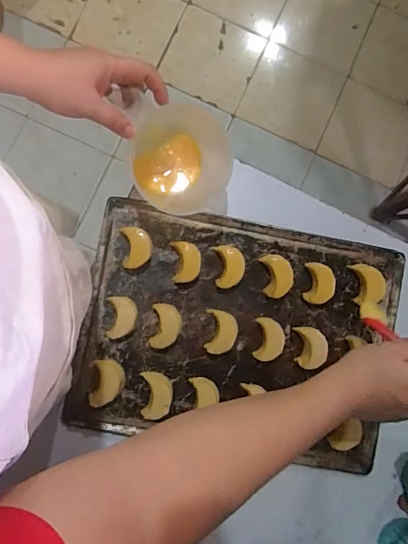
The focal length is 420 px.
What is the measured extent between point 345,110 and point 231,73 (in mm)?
423

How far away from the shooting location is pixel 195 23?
1483mm

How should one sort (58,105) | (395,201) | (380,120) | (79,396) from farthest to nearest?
(380,120)
(395,201)
(79,396)
(58,105)

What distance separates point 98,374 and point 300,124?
3.972 feet

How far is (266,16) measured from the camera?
4.993 feet

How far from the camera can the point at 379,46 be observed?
156.3 cm

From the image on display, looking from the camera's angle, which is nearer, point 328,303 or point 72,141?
point 328,303

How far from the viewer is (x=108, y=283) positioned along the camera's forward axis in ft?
1.97

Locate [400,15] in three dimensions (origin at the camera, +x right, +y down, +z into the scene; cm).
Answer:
(72.9, -95.1, 154.2)

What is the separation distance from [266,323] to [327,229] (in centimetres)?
18.0

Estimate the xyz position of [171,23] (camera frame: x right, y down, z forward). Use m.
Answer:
(-0.116, -0.891, 1.490)

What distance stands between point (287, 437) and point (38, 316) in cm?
22.9

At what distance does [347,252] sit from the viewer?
2.070 ft

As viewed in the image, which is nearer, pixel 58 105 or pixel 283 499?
pixel 58 105

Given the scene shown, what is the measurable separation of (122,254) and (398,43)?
4.969 feet

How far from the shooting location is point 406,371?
40.3cm

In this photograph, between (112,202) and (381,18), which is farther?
(381,18)

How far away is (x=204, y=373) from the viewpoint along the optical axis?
2.010 feet

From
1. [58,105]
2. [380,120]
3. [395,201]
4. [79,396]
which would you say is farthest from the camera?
[380,120]

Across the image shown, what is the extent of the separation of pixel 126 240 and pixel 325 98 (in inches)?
46.68

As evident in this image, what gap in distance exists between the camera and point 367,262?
0.63 meters

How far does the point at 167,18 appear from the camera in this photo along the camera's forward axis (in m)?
1.49

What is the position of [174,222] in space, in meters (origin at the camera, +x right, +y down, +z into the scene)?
(-0.044, -0.073, 0.614)
